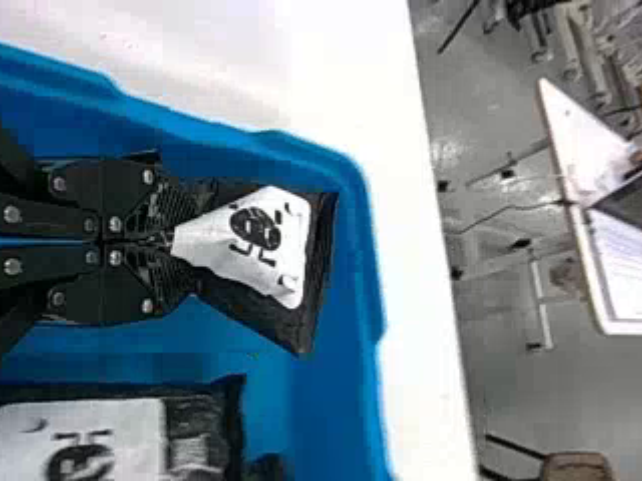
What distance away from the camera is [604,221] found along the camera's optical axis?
94.9cm

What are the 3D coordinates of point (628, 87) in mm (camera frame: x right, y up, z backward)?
(3265, 1631, -4446)

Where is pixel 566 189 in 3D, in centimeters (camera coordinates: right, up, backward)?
(52.0, 10.8, -89.6)

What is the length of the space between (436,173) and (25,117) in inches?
73.15

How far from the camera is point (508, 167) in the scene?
114.3cm

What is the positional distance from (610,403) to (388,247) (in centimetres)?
268.2

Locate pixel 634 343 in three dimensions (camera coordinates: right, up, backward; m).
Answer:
(2.146, -0.707, -2.874)

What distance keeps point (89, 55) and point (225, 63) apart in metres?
0.100

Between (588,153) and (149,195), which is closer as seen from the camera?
(149,195)

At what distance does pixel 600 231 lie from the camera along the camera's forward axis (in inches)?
35.94

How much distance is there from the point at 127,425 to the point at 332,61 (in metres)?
0.363

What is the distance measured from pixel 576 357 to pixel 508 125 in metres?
1.362

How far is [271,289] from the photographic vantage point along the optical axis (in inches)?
7.13

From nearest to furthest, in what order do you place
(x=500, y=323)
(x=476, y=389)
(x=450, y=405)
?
(x=450, y=405)
(x=476, y=389)
(x=500, y=323)

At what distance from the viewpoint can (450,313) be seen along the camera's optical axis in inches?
17.38

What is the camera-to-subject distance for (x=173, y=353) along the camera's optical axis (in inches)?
10.27

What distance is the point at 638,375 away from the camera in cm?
277.5

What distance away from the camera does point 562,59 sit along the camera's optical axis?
11.263 ft

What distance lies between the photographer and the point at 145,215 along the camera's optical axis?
15.9cm

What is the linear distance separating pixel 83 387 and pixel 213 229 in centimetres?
11.6

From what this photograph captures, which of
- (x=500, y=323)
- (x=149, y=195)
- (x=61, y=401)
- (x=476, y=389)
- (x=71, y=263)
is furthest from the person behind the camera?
(x=500, y=323)

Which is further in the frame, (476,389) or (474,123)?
(474,123)
